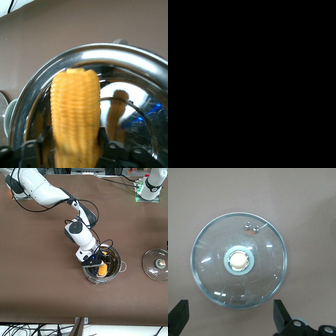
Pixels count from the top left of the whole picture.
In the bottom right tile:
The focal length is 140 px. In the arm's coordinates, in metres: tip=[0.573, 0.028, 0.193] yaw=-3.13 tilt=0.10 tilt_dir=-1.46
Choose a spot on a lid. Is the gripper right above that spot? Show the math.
Lid: at (209, 257)
Where the gripper would land: (237, 275)
Offset right in the image ≈ -0.071 m
Offset up in the image ≈ 0.042 m
Image right, in the arm's axes = (cos(yaw), sin(yaw)) = (cos(-3.13), sin(-3.13)) = (-1.000, -0.012)
Image up, in the arm's axes = (-sin(yaw), cos(yaw)) = (0.012, -1.000)
Move = offset right × image right + offset up × image up = -0.071 × (-1.000, -0.012) + 0.042 × (0.012, -1.000) = (0.072, -0.041) m
New position = tip + move = (0.573, 0.028) + (0.072, -0.041) = (0.645, -0.013) m
Length of the move = √(0.072² + (-0.041)²) = 0.083 m
Lined up (within 0.02 m)? 0.083 ≥ 0.02, so no
